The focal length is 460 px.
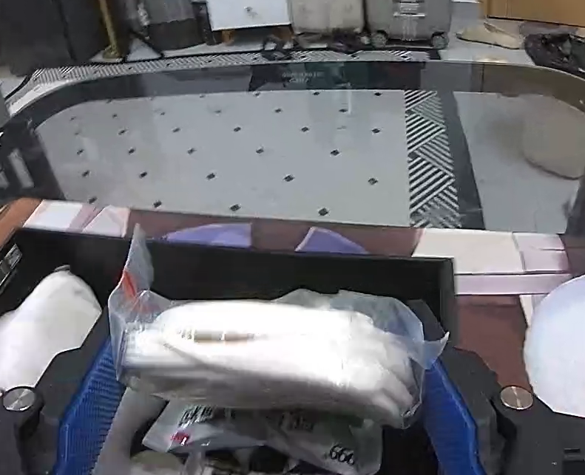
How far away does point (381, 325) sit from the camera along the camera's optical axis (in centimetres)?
9.4

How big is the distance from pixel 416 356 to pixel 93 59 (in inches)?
92.96

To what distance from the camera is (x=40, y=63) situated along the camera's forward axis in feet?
6.497

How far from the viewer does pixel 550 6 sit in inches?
71.49

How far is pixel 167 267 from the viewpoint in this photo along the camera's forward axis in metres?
0.159

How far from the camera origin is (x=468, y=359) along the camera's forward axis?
91 mm

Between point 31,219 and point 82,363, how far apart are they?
0.868ft

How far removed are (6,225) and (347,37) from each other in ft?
5.554

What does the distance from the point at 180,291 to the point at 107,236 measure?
1.38 inches

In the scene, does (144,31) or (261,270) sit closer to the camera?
(261,270)

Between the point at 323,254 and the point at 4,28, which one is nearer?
the point at 323,254

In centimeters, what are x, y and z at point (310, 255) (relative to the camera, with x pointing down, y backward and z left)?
(0.6, -14.7, -0.6)

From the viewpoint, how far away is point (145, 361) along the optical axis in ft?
0.311

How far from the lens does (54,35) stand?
6.073 feet

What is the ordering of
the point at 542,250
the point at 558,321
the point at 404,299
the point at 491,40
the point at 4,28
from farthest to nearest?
the point at 4,28, the point at 491,40, the point at 542,250, the point at 558,321, the point at 404,299

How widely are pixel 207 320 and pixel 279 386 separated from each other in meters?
0.022

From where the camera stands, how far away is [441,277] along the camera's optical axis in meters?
0.136

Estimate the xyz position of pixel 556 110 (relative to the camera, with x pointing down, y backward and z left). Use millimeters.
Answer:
(-123, -397, -273)

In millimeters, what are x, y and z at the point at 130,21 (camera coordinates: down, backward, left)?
(-1085, -2010, 818)

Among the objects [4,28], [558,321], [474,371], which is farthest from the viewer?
[4,28]

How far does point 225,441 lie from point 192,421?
13mm

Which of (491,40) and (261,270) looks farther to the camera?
(491,40)

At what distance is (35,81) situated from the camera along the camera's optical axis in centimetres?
190.9
